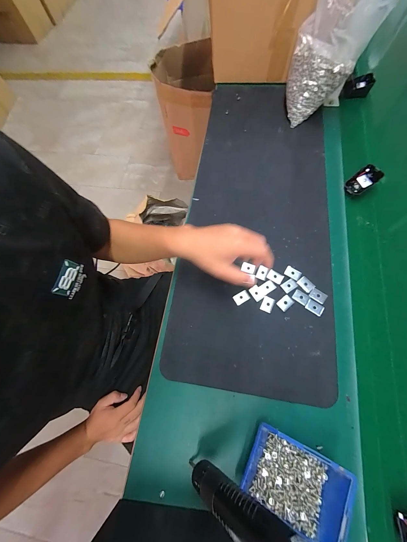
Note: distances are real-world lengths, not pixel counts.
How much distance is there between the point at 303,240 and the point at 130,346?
45.5cm

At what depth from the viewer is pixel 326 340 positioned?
366mm

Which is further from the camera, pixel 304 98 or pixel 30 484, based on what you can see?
pixel 304 98

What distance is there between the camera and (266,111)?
22.77 inches

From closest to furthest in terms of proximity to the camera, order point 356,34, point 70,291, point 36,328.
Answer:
1. point 36,328
2. point 70,291
3. point 356,34

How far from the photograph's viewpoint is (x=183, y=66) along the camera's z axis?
1.199m

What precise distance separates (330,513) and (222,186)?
0.586m

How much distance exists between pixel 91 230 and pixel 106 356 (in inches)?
10.23

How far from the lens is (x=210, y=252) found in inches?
12.60

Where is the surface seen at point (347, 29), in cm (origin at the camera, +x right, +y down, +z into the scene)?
(27.3, -45.6, 39.3)

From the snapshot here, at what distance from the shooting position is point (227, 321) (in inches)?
15.61

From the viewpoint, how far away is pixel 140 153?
1.625 meters

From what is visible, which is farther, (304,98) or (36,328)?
(304,98)

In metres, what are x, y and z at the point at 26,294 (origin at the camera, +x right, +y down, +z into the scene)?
(-0.188, 0.025, 0.229)

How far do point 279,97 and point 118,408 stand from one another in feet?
2.974

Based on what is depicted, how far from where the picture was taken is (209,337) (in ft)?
1.278

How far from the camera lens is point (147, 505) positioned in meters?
0.313

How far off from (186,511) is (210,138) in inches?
29.15

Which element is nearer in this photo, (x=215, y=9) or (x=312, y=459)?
(x=312, y=459)

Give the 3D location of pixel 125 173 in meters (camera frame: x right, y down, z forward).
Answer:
(-0.571, -0.715, 1.567)

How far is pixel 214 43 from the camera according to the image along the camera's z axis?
0.592m

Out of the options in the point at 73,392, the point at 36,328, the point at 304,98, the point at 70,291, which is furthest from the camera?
the point at 304,98

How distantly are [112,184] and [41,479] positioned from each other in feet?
5.099
